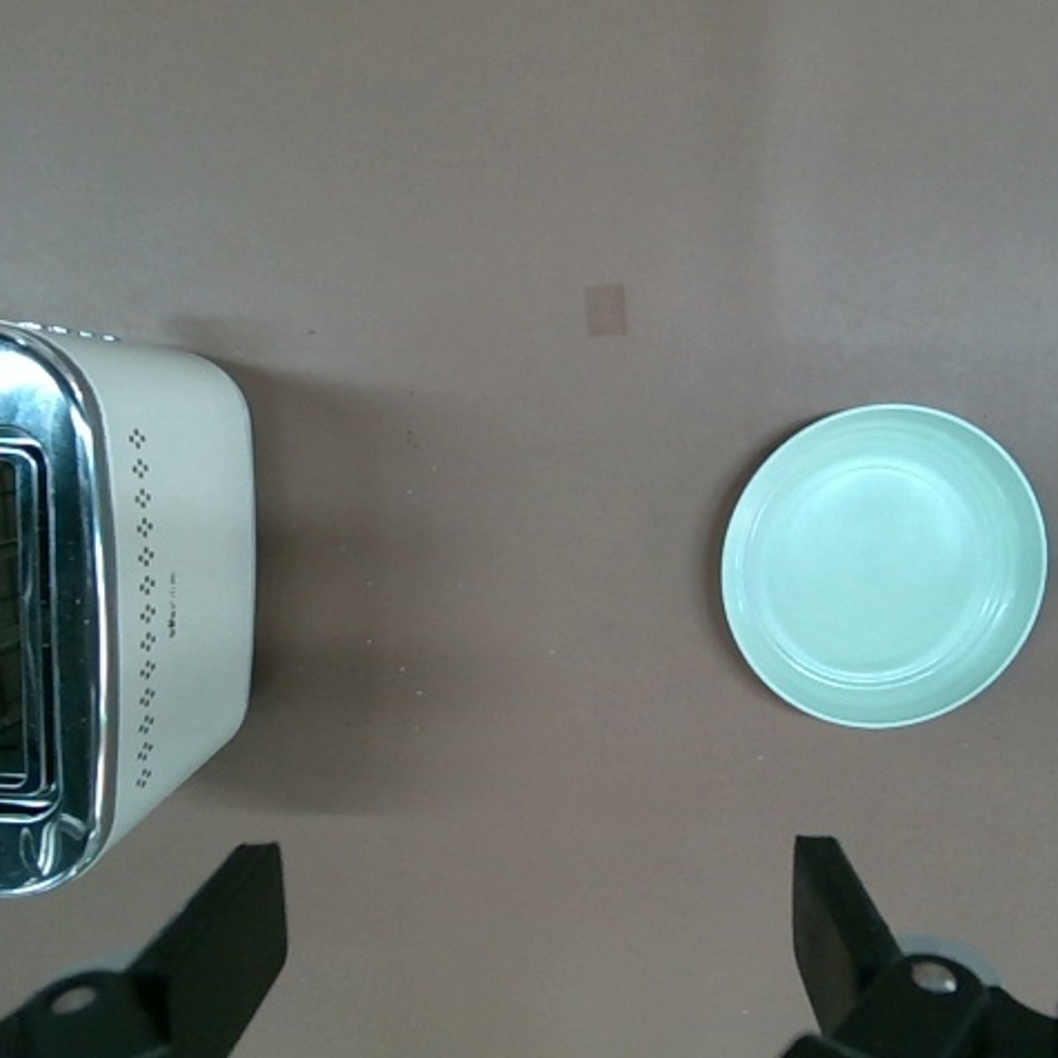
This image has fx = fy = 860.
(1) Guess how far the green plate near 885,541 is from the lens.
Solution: The z-distance from the camera to the green plate near 885,541 is 53.4cm.
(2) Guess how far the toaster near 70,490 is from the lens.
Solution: The z-distance from the camera to the toaster near 70,490 is 34.5cm.
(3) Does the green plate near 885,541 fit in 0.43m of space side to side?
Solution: Yes
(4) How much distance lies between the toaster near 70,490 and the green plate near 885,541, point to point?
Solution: The direct distance between the toaster near 70,490 and the green plate near 885,541 works out to 43.6cm.
